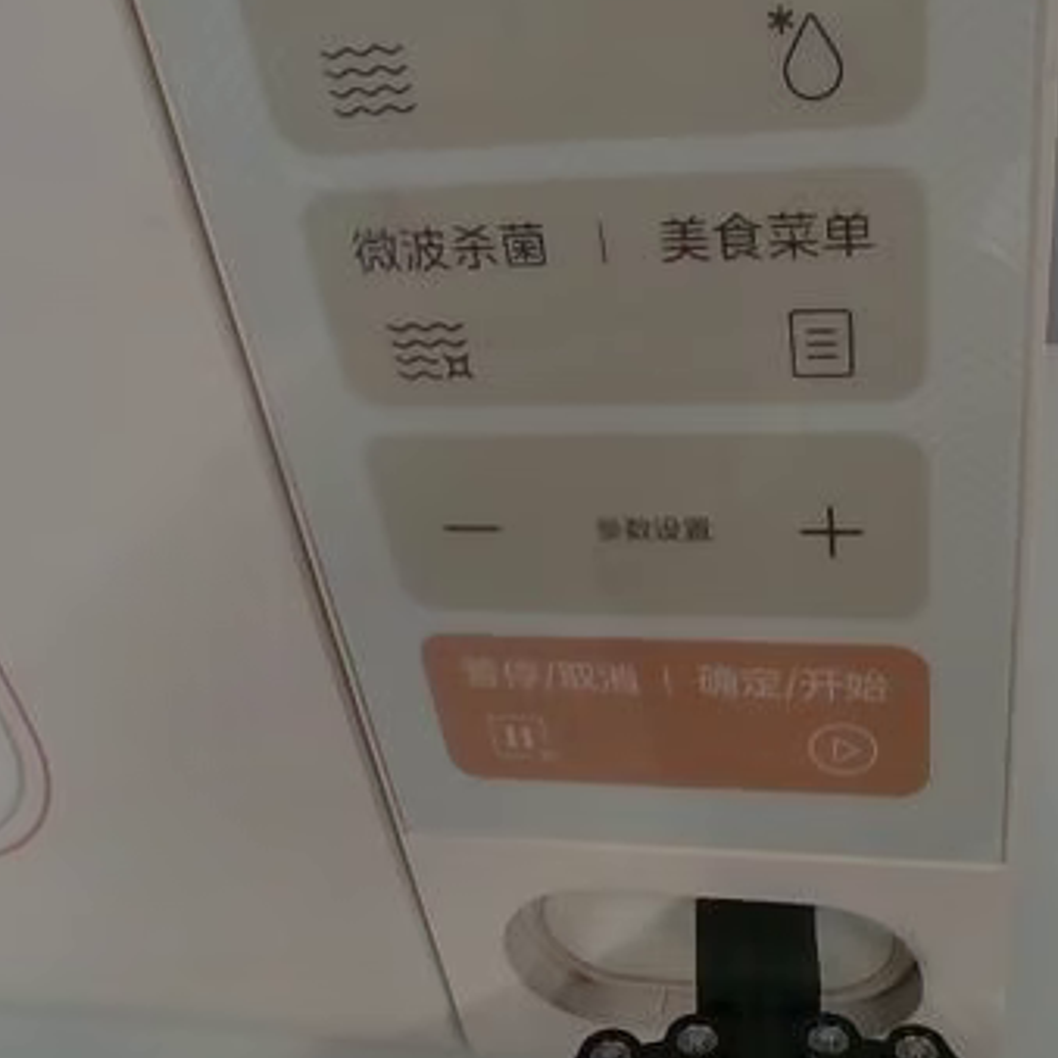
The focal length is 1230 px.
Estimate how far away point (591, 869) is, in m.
0.16
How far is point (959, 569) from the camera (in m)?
0.13
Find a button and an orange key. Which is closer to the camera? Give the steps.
Button: at (582, 940), depth ≈ 17.5 cm
Orange key: at (678, 716), depth ≈ 14.4 cm
Compare the depths: 14.4 < 17.5
Closer to the camera: orange key
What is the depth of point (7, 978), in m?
0.21
